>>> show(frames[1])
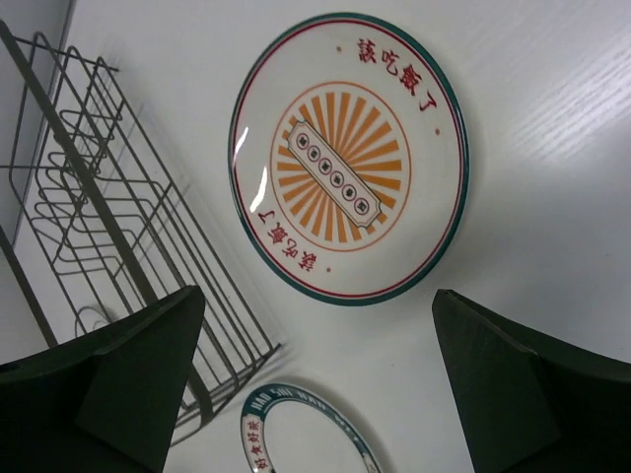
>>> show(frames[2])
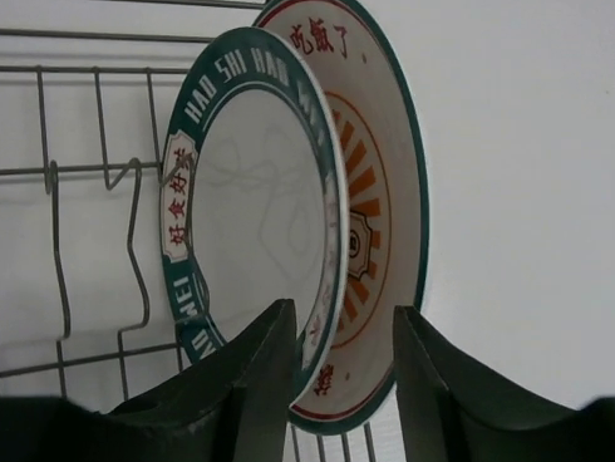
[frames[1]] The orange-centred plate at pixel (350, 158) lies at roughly 28 centimeters from the camera.
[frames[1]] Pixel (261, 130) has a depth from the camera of 33 centimeters.
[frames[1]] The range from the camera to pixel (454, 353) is 13 centimeters.
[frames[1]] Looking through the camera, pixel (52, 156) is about 60 centimeters away.
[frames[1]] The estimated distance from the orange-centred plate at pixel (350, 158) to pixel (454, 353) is 18 centimeters.
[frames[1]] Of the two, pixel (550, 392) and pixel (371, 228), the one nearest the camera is pixel (550, 392).
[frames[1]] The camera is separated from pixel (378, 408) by 32 centimeters.
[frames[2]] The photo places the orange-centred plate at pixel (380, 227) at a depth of 18 centimeters.
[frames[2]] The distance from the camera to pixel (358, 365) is 19 centimeters.
